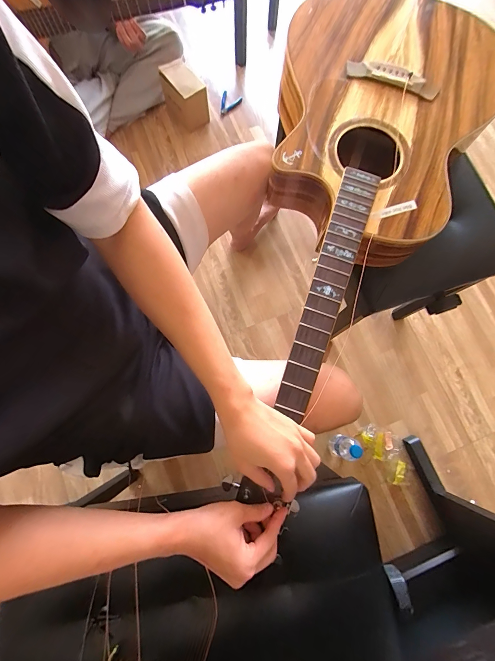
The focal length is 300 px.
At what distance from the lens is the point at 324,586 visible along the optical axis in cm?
42.6

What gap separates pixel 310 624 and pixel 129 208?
576 mm

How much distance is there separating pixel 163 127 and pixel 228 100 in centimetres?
39.5

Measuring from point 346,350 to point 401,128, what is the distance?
2.141ft

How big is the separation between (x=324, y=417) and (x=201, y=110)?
1166 mm

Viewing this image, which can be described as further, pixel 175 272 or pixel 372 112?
pixel 372 112

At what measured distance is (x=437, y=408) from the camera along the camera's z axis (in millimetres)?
955

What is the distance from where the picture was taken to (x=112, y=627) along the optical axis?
40.2 cm

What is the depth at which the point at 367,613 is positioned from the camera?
1.358 ft

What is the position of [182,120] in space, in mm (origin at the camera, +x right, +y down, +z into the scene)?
(-244, -786, 1129)

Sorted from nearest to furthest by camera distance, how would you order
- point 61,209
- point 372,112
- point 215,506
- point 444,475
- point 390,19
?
point 61,209
point 215,506
point 372,112
point 390,19
point 444,475

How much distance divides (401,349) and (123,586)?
37.47 inches

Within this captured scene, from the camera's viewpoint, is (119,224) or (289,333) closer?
(119,224)

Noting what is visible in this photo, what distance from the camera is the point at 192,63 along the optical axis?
132.6 centimetres

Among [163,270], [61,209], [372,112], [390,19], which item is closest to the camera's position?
[61,209]

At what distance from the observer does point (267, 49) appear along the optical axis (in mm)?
1276

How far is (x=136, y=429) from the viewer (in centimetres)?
42.9

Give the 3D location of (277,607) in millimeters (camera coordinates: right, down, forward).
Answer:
(42, 391, 425)

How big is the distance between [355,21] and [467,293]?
2.657 feet

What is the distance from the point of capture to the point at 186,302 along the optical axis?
33.4 cm

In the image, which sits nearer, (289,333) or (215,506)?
(215,506)

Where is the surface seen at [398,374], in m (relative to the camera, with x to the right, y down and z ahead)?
(0.496, 0.144, 0.989)

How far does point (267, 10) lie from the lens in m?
1.242
